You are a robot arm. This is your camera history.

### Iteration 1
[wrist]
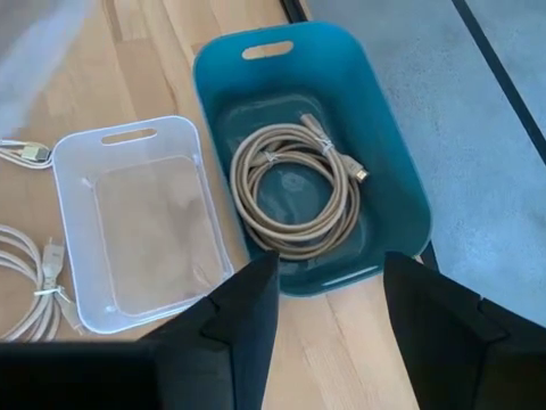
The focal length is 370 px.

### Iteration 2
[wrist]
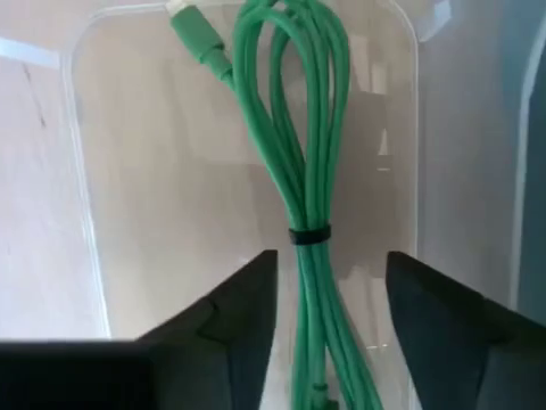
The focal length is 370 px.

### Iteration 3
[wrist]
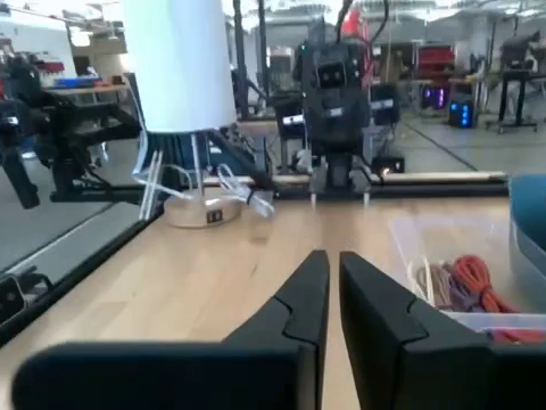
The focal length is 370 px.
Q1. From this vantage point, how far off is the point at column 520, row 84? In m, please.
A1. 4.498 m

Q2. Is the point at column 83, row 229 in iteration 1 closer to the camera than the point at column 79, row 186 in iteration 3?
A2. yes

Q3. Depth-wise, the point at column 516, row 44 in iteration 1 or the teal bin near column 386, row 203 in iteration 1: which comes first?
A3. the teal bin near column 386, row 203 in iteration 1

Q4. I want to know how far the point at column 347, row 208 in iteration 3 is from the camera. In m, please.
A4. 0.703 m

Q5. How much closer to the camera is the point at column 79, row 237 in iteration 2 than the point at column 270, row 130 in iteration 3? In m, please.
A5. 1.908 m

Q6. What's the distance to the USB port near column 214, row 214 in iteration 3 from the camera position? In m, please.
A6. 0.668 m

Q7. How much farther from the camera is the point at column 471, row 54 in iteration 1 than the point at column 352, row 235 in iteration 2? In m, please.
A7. 1.524 m

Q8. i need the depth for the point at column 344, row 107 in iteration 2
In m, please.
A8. 0.111 m

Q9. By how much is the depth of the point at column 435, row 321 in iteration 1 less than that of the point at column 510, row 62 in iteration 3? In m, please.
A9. 4.375 m

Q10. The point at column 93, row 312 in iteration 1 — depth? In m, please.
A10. 0.364 m

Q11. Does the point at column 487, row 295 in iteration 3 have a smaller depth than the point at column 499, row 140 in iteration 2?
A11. no

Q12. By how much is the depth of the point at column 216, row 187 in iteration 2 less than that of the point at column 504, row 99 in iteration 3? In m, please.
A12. 4.459 m

